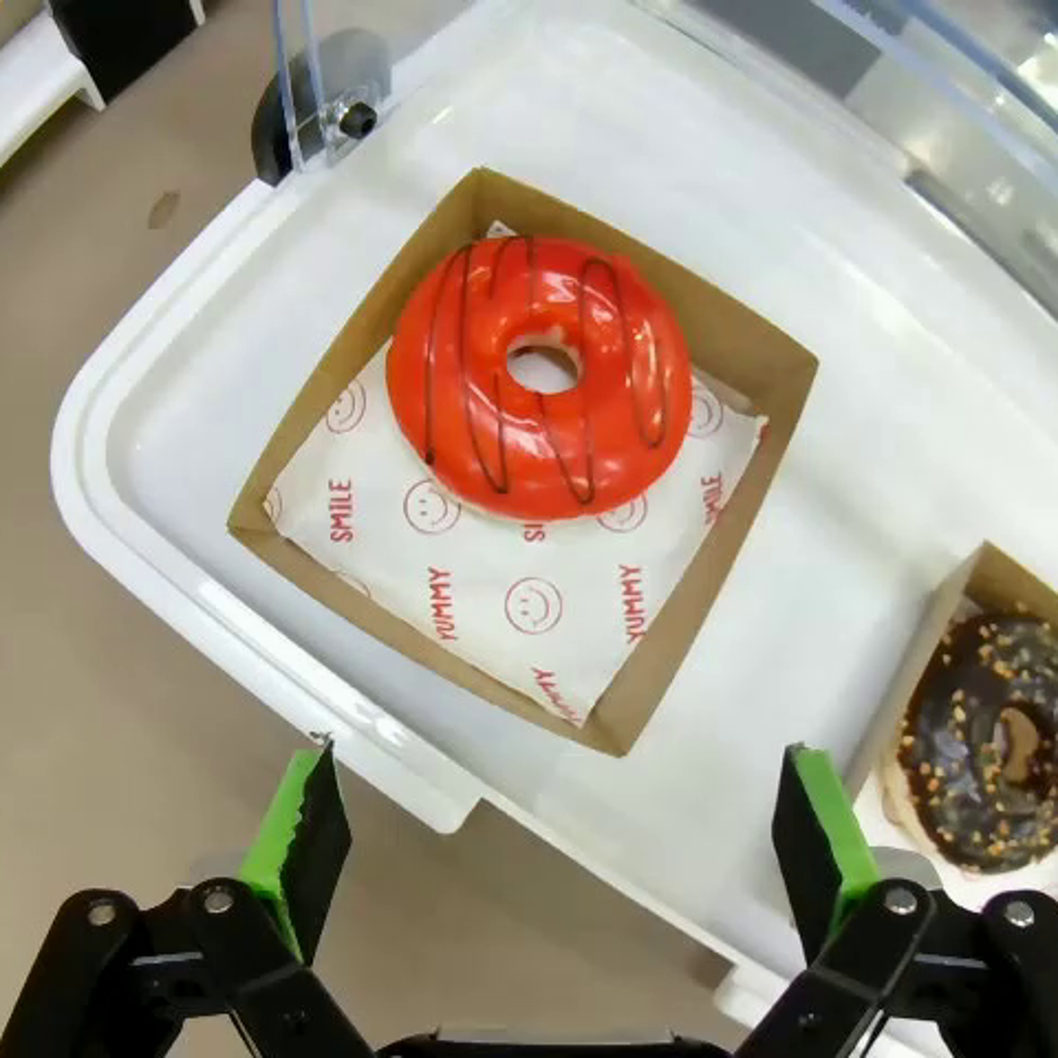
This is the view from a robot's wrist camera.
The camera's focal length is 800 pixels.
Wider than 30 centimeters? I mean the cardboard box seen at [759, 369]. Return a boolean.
False
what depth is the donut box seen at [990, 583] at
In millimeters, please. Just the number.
249
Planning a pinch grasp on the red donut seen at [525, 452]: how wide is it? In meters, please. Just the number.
0.089
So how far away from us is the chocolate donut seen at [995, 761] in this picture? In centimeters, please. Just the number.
22.6
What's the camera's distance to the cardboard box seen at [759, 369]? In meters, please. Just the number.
0.247
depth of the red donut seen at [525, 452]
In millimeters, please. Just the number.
220
